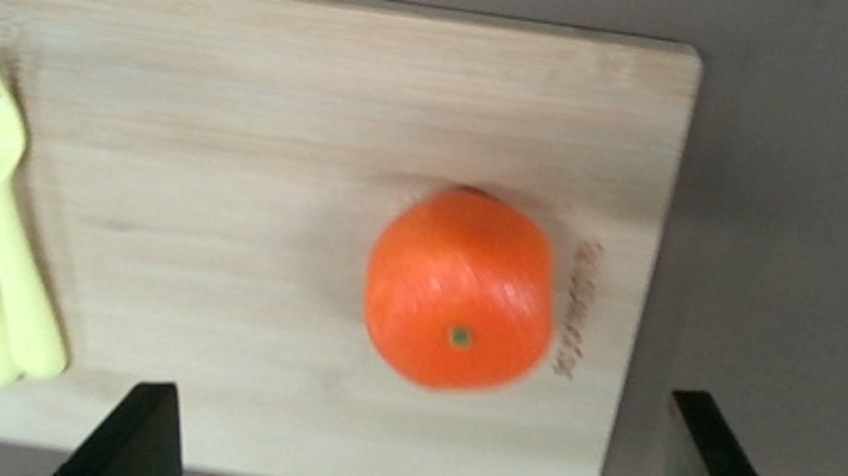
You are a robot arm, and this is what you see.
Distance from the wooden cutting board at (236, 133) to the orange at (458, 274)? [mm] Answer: Approximately 109 mm.
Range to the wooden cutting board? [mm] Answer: Approximately 326 mm.
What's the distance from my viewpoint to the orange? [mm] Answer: Approximately 284 mm.
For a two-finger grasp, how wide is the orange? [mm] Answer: Approximately 66 mm.
